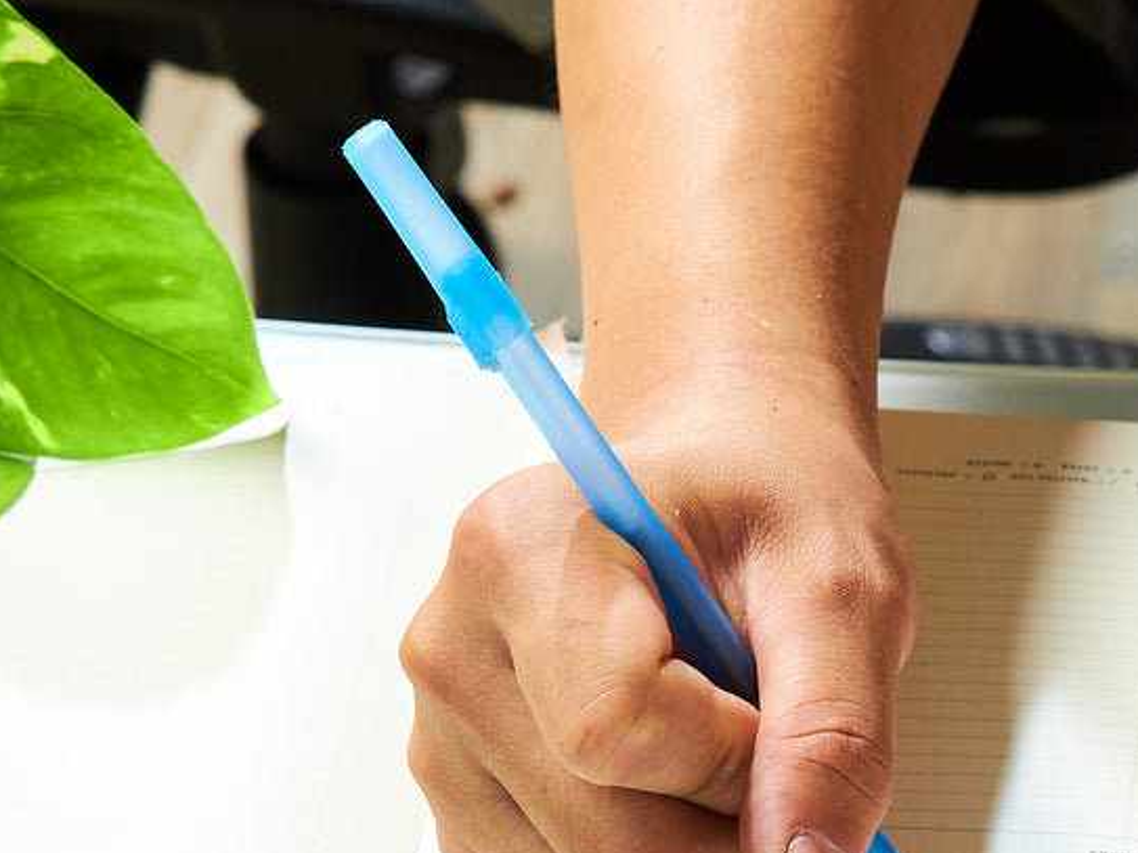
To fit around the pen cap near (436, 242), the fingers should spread 0.9cm.
